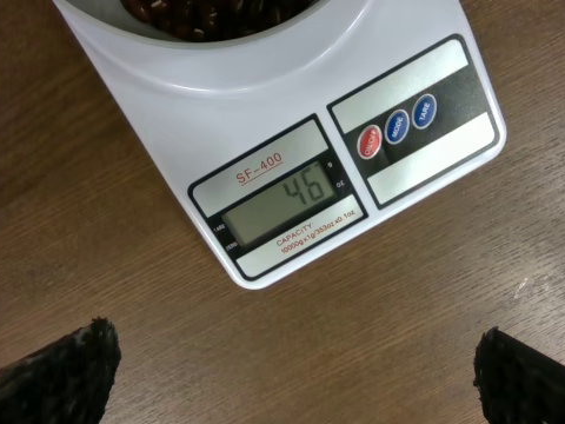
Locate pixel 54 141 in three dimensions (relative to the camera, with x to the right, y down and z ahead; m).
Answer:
(-0.113, -0.035, 0.196)

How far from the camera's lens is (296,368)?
0.702ft

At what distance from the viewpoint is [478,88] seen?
0.562 feet

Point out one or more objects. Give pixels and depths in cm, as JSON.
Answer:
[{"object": "scale", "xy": [280, 166], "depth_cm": 17.6}, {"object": "display", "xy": [293, 200], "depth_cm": 18.1}]

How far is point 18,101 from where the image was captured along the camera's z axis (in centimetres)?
19.3

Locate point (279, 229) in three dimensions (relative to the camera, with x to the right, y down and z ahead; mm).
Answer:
(-1, 8, 184)

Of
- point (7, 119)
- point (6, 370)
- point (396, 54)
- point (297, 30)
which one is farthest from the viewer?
point (7, 119)

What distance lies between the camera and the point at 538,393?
7.2cm

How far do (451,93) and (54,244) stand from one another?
211mm

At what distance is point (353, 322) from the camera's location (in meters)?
0.210

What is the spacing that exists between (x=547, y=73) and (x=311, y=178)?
0.136m

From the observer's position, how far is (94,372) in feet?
0.303

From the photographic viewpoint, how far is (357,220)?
0.606 feet

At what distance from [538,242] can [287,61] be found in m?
0.166

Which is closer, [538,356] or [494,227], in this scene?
[538,356]

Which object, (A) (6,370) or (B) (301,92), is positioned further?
(B) (301,92)

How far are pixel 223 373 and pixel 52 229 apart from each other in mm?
118

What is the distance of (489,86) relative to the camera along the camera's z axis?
171 millimetres
